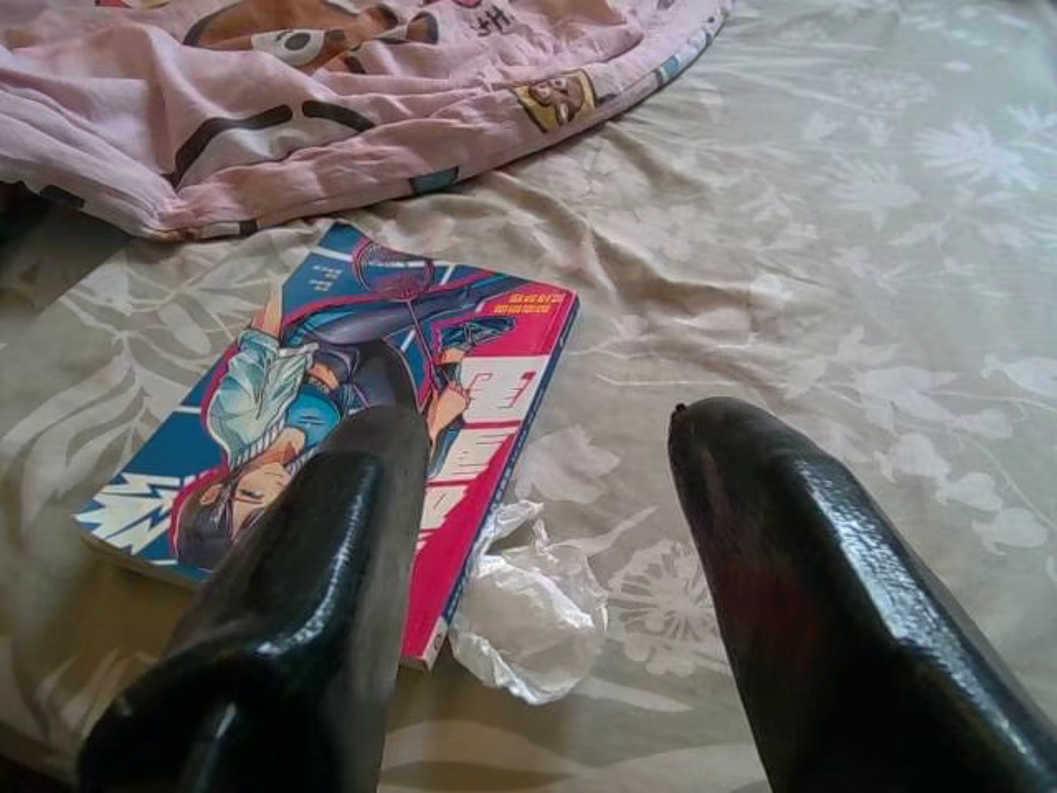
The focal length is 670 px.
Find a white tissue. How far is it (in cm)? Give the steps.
Location: (526, 631)
Edge pixels: (509, 691), (554, 544)
Span in pixels = √((554 − 509)² + (691 − 544)²) = 154 px
Physical span ≈ 5.8 cm
Depth = focal length × physical span ÷ span in pixels = 670 × 5.8 ÷ 154 = 25.2 cm
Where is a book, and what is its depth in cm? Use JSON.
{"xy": [369, 326], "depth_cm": 34.0}
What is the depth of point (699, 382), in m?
0.340
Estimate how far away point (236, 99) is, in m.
0.425
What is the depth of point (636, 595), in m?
0.262
